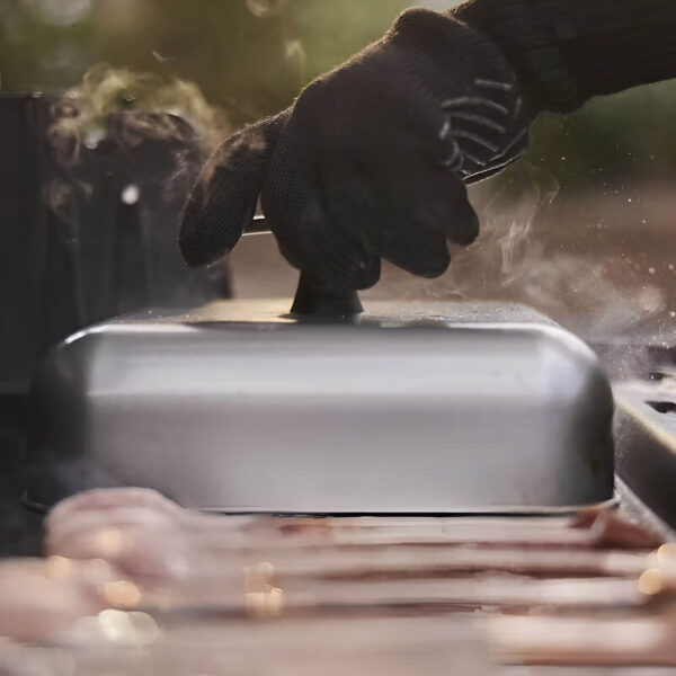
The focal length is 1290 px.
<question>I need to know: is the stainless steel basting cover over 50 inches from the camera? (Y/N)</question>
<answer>N</answer>
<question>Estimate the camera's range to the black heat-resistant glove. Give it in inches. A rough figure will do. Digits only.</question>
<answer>23</answer>
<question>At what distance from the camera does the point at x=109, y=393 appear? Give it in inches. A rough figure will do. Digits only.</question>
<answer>22</answer>
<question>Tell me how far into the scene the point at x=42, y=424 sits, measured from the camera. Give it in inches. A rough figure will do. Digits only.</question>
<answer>22</answer>
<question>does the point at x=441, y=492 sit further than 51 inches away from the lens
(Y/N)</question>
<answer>N</answer>
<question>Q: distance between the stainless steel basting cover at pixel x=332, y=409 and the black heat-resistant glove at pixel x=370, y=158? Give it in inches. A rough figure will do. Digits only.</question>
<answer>5</answer>
